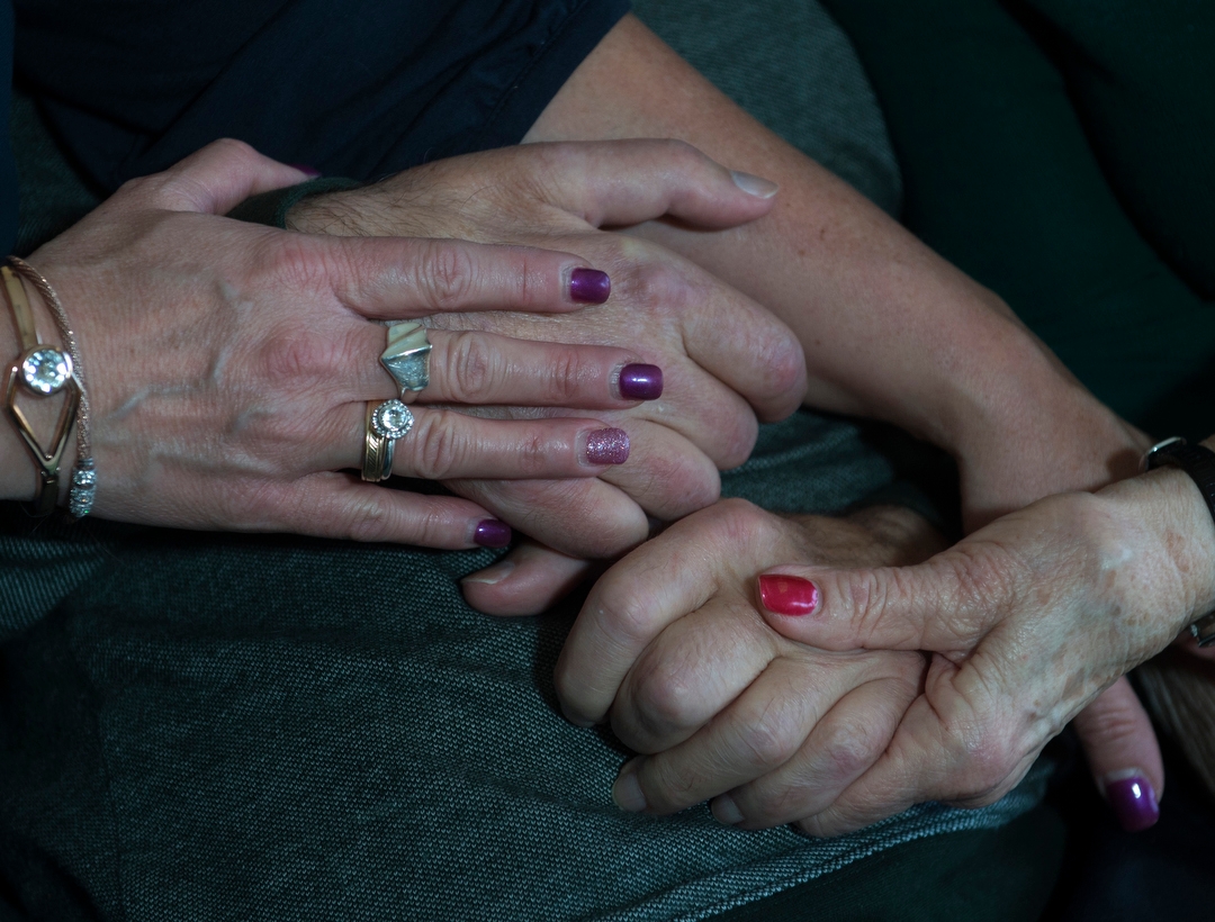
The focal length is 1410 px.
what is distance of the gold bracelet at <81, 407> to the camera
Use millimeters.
Approx. 334mm.
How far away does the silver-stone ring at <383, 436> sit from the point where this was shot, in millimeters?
Approx. 344mm.
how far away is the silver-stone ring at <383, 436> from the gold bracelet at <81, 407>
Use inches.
Approx. 3in.
